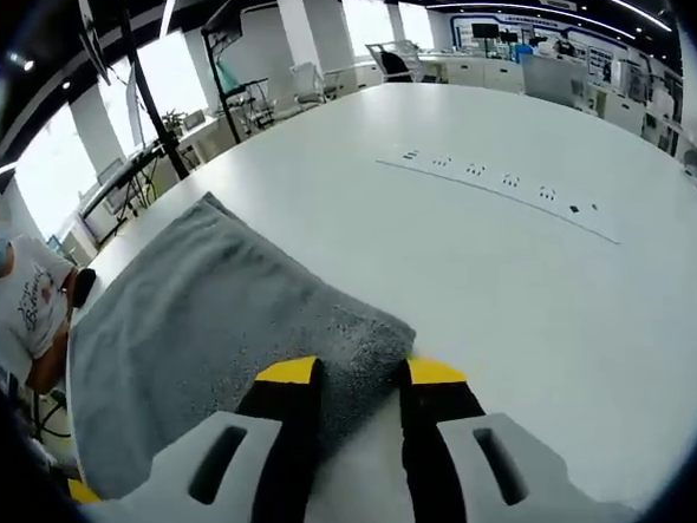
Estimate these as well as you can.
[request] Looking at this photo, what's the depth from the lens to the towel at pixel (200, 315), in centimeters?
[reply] 17.1 centimeters
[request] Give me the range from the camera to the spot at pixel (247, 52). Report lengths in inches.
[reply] 113.7 inches
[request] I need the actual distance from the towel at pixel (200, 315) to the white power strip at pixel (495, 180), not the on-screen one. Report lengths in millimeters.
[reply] 303 millimeters
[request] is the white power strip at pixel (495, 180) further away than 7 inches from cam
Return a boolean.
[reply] true
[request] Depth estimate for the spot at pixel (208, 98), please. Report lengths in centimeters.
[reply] 311.7 centimeters
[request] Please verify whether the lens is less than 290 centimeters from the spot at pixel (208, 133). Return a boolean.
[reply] true
